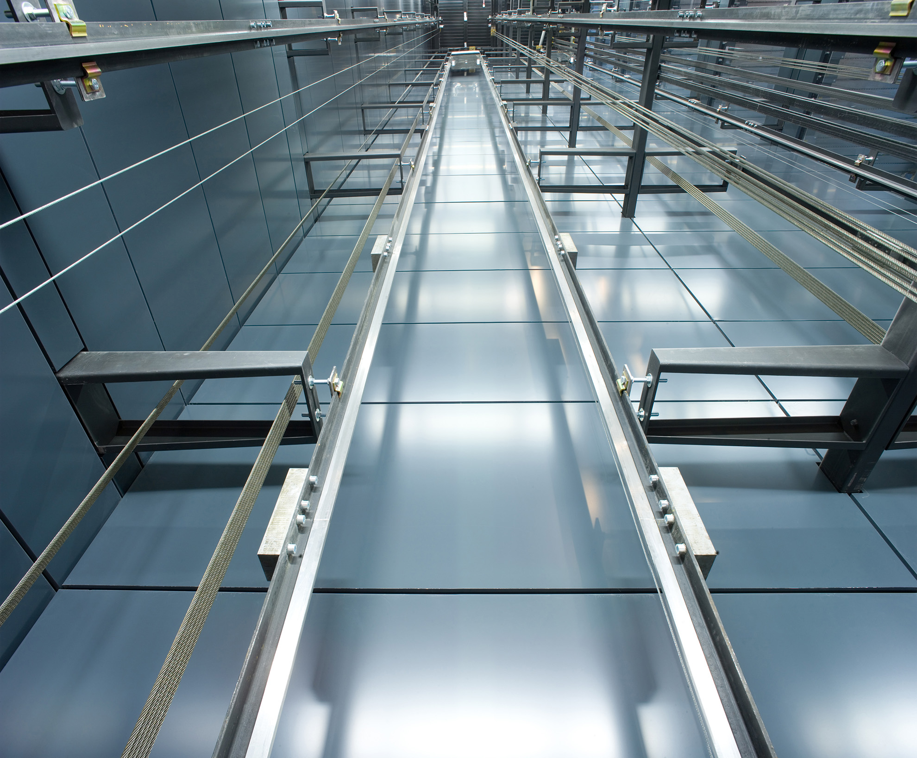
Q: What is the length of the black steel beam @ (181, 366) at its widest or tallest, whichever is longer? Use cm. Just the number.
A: 57
